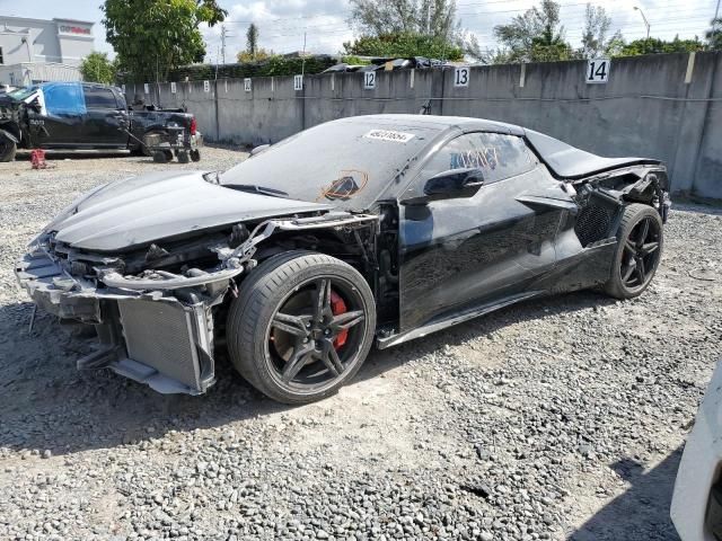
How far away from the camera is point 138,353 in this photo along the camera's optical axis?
9.31 ft

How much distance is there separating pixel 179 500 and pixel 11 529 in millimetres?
578

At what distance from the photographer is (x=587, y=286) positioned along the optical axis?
4.36 m

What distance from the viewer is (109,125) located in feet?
42.2

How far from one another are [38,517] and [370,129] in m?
2.81

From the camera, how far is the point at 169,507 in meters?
2.29

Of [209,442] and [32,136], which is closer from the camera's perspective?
[209,442]

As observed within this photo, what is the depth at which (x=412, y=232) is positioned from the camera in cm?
322

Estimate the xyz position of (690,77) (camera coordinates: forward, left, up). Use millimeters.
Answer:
(9125, -5005, 2935)

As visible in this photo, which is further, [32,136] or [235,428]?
[32,136]

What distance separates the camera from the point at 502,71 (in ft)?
37.5

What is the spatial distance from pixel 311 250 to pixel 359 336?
520mm

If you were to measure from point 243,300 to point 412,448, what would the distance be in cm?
102

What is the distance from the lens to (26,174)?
1068 cm

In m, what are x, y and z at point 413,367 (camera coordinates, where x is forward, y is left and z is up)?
(3.48, -0.30, -0.56)

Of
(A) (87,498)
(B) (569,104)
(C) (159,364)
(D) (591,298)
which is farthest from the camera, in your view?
(B) (569,104)

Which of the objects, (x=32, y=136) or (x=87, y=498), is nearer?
(x=87, y=498)

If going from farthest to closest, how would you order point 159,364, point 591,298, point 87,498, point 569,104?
point 569,104 → point 591,298 → point 159,364 → point 87,498

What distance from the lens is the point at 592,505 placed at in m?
2.38

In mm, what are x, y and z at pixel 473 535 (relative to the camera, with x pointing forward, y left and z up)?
(2189, -409, -967)

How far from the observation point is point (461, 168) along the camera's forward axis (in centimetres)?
354

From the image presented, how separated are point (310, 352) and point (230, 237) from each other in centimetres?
68

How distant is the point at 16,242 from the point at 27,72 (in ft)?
119
